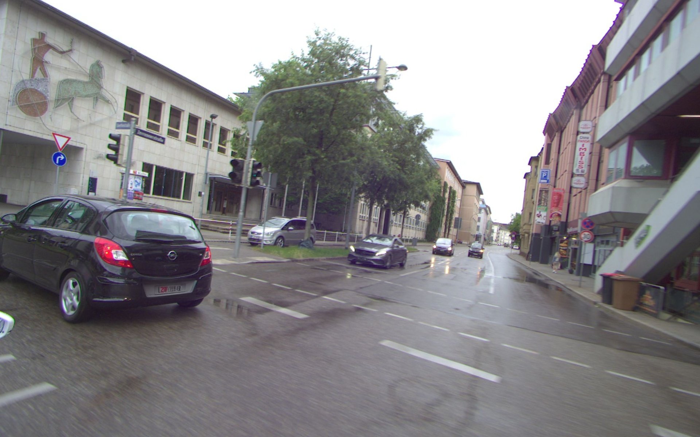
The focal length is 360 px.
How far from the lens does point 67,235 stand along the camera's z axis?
172 inches

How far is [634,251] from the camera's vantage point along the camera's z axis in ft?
41.4

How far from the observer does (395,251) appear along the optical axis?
1594cm

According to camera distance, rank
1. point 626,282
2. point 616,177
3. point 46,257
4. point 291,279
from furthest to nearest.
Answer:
point 616,177, point 626,282, point 291,279, point 46,257

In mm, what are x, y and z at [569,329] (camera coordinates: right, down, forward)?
(4947, 2205, 8167)

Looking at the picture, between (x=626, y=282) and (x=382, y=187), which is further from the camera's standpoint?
(x=382, y=187)

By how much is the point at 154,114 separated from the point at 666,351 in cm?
3282

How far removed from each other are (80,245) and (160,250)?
94cm

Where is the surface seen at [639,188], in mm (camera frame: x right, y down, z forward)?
(11642, -1550, 14557)

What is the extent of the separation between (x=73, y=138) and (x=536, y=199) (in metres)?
48.7

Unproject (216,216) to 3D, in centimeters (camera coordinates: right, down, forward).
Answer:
(-1091, -88, 2893)

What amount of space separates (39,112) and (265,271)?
1716 cm

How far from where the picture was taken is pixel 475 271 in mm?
21957

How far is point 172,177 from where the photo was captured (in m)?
31.2

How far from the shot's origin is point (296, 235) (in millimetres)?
19611

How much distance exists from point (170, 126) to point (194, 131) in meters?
2.57

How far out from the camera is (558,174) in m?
40.2

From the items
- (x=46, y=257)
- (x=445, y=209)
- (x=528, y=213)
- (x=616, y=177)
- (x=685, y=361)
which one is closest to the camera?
(x=46, y=257)

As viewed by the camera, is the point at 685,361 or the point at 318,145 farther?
the point at 318,145

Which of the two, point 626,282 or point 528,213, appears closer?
point 626,282

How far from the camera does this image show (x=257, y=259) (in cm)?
1214

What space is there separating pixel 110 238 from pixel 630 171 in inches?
723

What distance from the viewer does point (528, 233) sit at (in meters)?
51.3
